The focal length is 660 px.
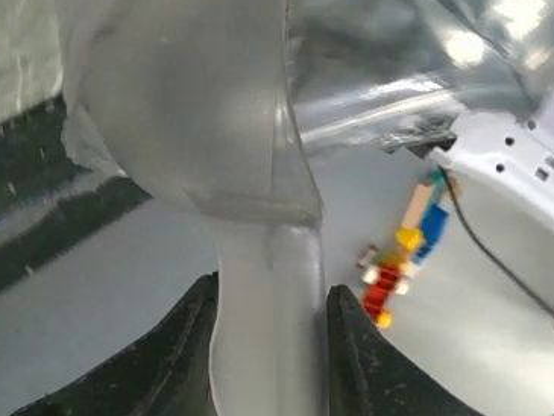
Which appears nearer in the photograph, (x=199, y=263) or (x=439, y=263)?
(x=199, y=263)

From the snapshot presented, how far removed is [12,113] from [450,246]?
2.982ft

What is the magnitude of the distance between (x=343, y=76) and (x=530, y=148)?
0.300m

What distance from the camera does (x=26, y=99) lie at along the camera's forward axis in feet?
1.229

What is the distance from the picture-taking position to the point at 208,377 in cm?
11.0

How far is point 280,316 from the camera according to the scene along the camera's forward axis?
0.389 ft

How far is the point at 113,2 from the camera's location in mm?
140

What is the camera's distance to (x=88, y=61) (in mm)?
145

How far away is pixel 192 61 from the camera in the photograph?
147 millimetres

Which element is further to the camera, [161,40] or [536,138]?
[536,138]

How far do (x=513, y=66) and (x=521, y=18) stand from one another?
0.012 m

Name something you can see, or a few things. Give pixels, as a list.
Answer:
- clear plastic scoop (199, 105)

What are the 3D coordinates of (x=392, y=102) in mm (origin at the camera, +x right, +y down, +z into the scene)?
(30, -27, 167)

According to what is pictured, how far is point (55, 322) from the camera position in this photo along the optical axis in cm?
49.3

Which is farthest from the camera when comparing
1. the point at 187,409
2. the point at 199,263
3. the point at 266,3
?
the point at 199,263

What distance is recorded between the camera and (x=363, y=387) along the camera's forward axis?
85 mm

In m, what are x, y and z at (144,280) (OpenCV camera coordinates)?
(-0.108, 0.060, 0.547)

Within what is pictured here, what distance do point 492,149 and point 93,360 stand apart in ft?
1.186
